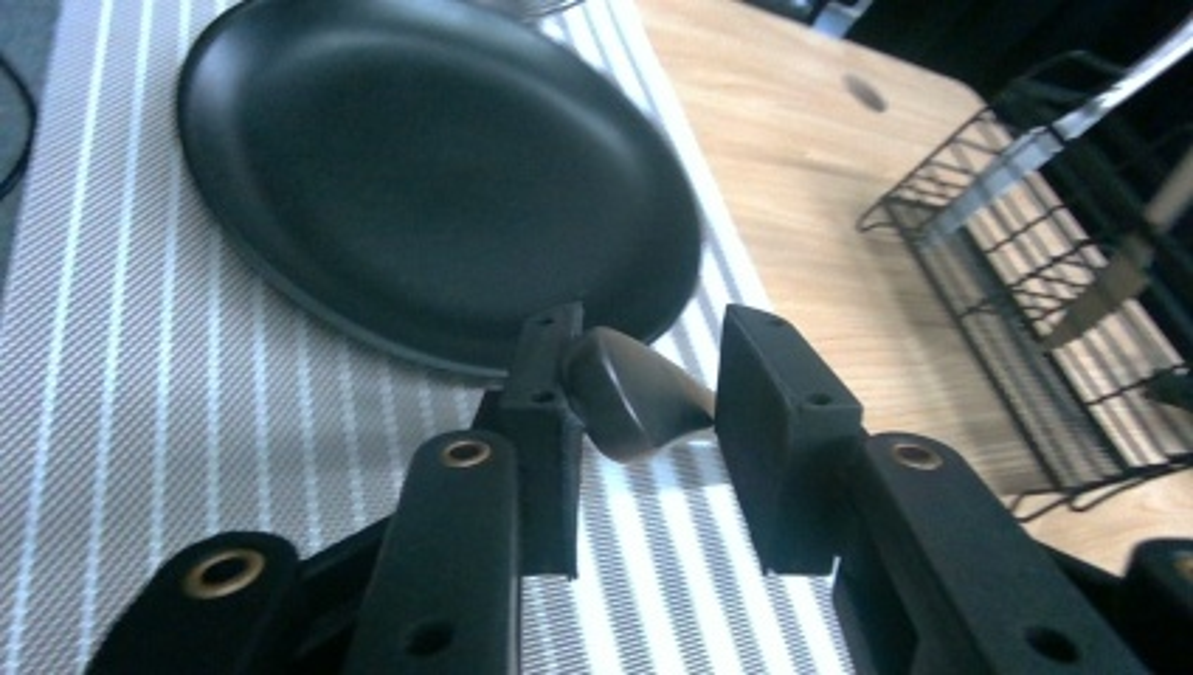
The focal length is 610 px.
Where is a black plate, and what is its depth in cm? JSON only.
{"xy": [440, 184], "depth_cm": 26.0}
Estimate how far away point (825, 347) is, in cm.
33.2
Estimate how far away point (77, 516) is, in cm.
15.7
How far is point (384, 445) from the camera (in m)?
0.201
